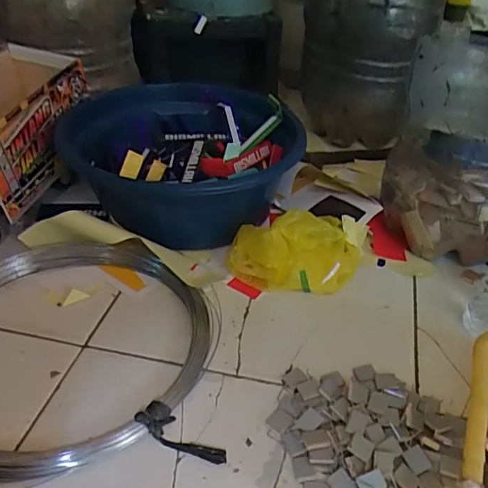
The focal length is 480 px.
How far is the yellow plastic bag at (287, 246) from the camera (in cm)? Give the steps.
Opposite edges: (228, 248), (361, 256)
True size ≈ 18.4 cm
Size in the image = sqrt((361 - 228)^2 + (256 - 248)^2) = 133 px
Depth = focal length * true size / size in the image = 480 * 18.4 / 133 = 66.4 cm
